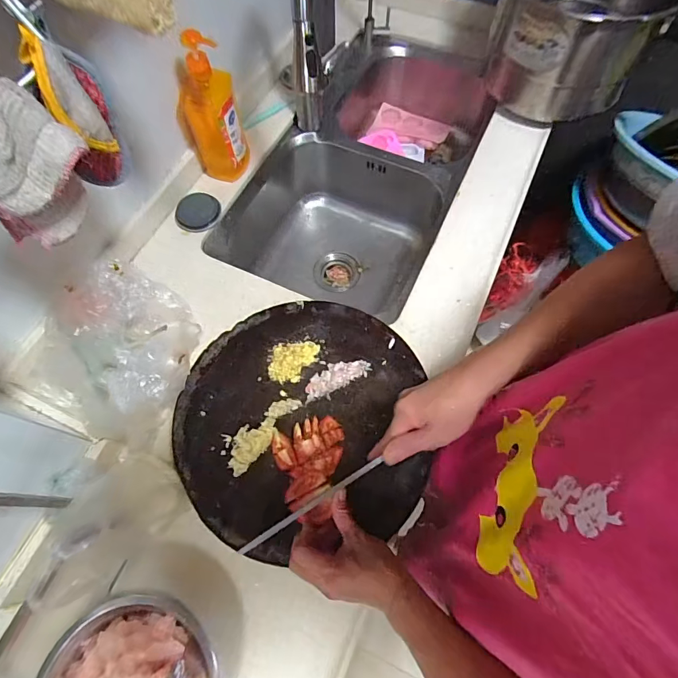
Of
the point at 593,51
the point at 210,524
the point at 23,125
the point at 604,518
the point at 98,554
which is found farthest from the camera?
the point at 593,51

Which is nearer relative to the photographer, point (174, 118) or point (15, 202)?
point (15, 202)

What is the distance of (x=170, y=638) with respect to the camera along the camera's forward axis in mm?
487

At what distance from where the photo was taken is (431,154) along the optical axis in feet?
3.554

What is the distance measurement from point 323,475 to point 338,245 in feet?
2.136

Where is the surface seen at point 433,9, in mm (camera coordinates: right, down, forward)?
(237, -826, 1018)

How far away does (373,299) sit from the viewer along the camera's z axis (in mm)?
972

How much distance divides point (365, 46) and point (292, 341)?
85.5 cm

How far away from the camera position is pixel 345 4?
1087 mm

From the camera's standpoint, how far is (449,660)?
37.7cm

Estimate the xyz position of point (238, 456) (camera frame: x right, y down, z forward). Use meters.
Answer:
(-0.136, 0.158, 0.548)

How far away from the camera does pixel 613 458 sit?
0.238 meters

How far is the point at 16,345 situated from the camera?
1.980 feet

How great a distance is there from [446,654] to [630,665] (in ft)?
0.750

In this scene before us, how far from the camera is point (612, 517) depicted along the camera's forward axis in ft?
0.713

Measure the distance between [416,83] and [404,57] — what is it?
7.1cm

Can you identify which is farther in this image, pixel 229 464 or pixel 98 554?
pixel 229 464

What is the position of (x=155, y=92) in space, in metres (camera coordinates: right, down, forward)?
(-0.312, -0.420, 0.681)

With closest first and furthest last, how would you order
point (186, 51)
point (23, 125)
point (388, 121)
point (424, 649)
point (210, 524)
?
point (23, 125) → point (424, 649) → point (210, 524) → point (186, 51) → point (388, 121)

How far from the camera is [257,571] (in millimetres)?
541

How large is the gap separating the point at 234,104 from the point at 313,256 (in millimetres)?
395

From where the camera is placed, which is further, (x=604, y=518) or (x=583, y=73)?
(x=583, y=73)

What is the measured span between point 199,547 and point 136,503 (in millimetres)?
110
